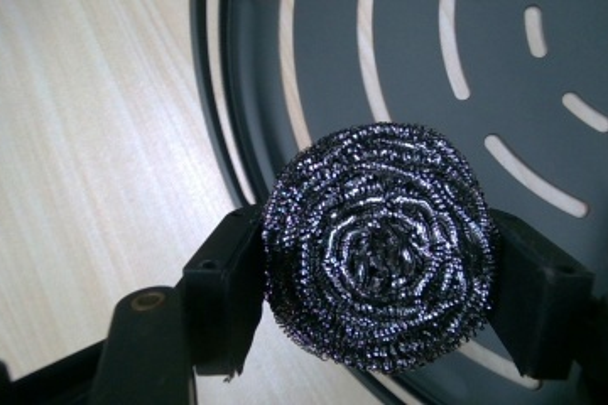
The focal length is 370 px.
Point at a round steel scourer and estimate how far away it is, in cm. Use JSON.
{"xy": [380, 238], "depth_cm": 6.8}
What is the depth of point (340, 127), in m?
0.18
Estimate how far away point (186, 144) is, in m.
0.19
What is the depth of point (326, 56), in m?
0.18
